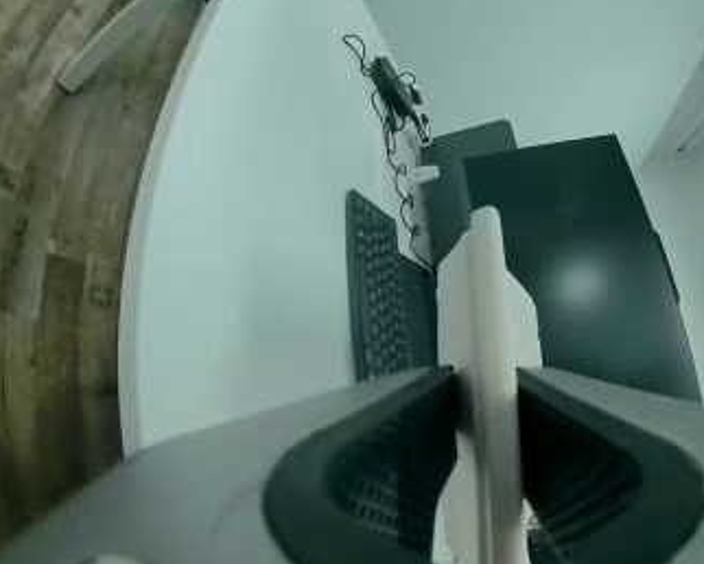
(1) Say the depth of the point at (x=350, y=274). (Unit: centimeters)
Solution: Estimated at 38.2 cm.
(2) Quick one: depth of the point at (x=554, y=283), in centimeters?
Solution: About 42.6 cm from the camera.
(3) What's the distance between the point at (x=213, y=165) and the point at (x=554, y=283), in centimeters?
Solution: Around 44.7 cm, point to point.
(4) Now determine: the point at (x=213, y=165) or the point at (x=466, y=5), which is farther from the camera?
Solution: The point at (x=466, y=5) is farther.
